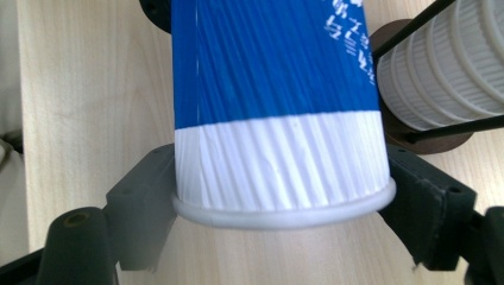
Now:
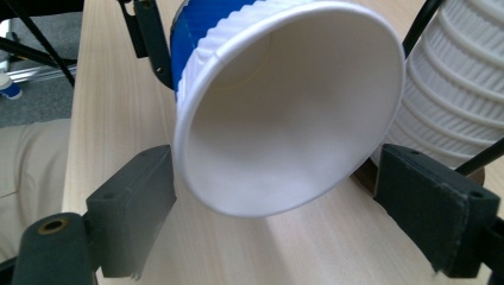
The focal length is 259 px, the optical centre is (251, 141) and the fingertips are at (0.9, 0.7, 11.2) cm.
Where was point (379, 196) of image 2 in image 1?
[396, 173]
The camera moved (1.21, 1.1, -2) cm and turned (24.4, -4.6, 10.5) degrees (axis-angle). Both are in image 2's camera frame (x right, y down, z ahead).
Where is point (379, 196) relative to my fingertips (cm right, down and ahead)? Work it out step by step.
In image 1: (396, 173)
Lens distortion: small
With the camera's turn undone = (396, 173) rotated by (-24.4, 4.6, -10.5) degrees = (463, 267)
Disparity in x = 463 − 379 = 84 px
Pixels from centre = 463 − 251 = 212 px
Depth = (focal length × move right − pixels from centre × move ahead) / disparity = (259 × 1.21 − 212 × (-2)) / 84 = (313.39 − (-424)) / 84 = 737.39 / 84 = 8.8 cm
Right of the camera = (x − centre x) × depth / focal length = (379 − 251) × 8.8 / 259 = 4.3 cm
Down from the camera = (y − centre y) × depth / focal length = (196 − 141) × 8.8 / 259 = 1.9 cm
From the fingertips = (right, down, depth) − fingertips = (4.3, 1.9, 8.8) − (0.9, 0.7, 11.2) = (3.4, 1.2, -2.4) cm
Is that point where the fingertips would close? maybe
